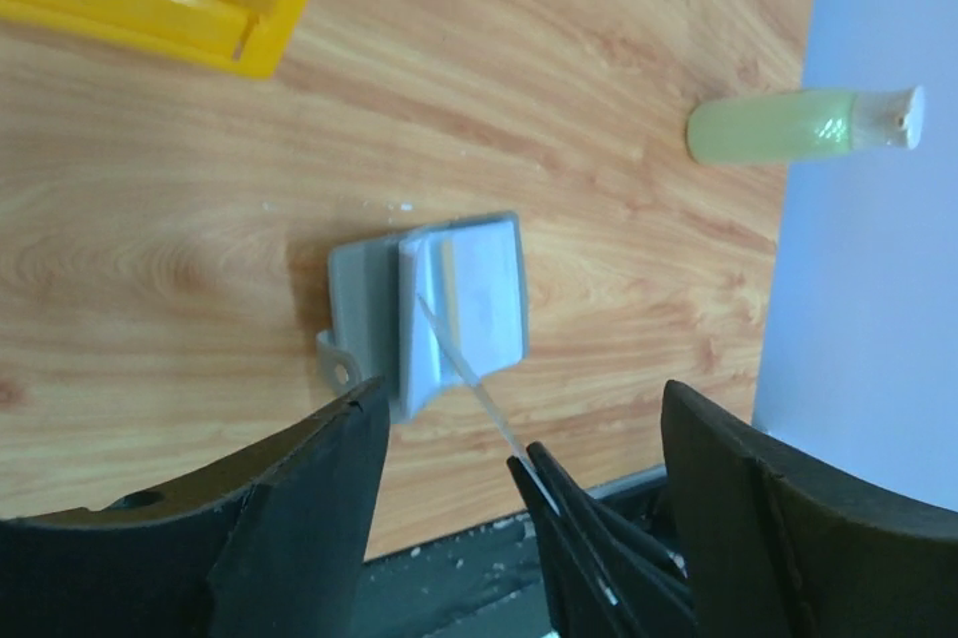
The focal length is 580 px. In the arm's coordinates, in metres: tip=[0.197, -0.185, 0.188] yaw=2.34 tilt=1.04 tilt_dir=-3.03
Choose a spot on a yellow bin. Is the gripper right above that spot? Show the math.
Yellow bin: at (225, 32)
Where the gripper would land: (242, 317)
Error right in the picture ≈ -0.018 m
Error up in the picture ≈ 0.114 m
Picture right, in the arm's axes = (cos(yaw), sin(yaw)) = (cos(2.34), sin(2.34)) = (-0.696, 0.718)
Picture up, in the arm's axes = (-sin(yaw), cos(yaw)) = (-0.718, -0.696)
Move = error right · picture right + error up · picture up = -0.018 · (-0.696, 0.718) + 0.114 · (-0.718, -0.696) = (-0.069, -0.092) m
Goal = tip + move = (0.197, -0.185) + (-0.069, -0.092) = (0.128, -0.277) m
Distance to move = √((-0.069)² + (-0.092)²) = 0.115 m
Lined up (within 0.02 m)? 0.115 ≥ 0.02, so no
